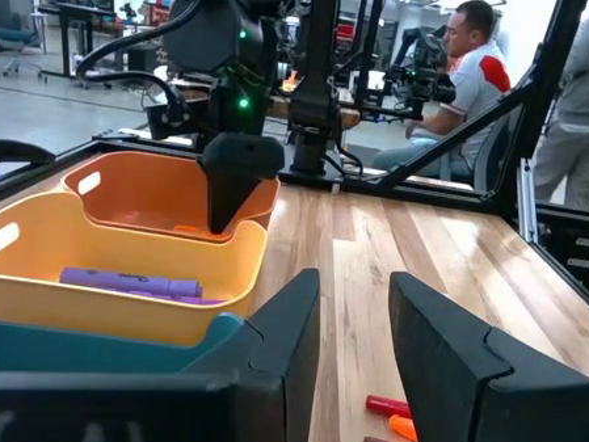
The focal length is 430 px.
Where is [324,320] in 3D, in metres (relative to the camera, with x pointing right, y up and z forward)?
(0.030, -0.097, 0.416)

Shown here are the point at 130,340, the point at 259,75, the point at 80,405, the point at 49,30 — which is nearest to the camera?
the point at 80,405

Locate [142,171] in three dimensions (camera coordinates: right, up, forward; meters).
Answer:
(-0.192, 0.063, 0.553)

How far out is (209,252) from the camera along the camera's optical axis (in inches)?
16.02

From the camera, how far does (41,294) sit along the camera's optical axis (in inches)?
10.77

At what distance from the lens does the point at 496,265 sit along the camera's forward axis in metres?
0.569

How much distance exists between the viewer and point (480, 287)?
50.6cm

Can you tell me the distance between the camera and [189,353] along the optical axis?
277mm

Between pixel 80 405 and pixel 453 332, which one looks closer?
pixel 80 405

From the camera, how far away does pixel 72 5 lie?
13.294ft

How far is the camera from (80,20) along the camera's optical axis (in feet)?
13.613

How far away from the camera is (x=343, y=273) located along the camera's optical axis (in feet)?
1.652

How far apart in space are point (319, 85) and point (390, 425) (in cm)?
51.2

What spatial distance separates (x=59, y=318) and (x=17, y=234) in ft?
0.439

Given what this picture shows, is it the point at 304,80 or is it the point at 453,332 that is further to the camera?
the point at 304,80

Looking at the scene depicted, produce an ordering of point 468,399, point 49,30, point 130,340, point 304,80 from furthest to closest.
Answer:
point 49,30 → point 304,80 → point 130,340 → point 468,399

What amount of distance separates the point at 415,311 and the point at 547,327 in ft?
1.481

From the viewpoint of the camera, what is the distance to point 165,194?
565mm

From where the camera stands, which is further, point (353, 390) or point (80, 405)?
point (353, 390)

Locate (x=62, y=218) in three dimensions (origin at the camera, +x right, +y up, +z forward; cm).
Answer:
(-21.4, 0.3, 40.8)

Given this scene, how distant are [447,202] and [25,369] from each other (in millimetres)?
677

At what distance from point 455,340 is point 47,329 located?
0.282 metres

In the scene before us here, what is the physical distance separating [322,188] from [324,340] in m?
0.413
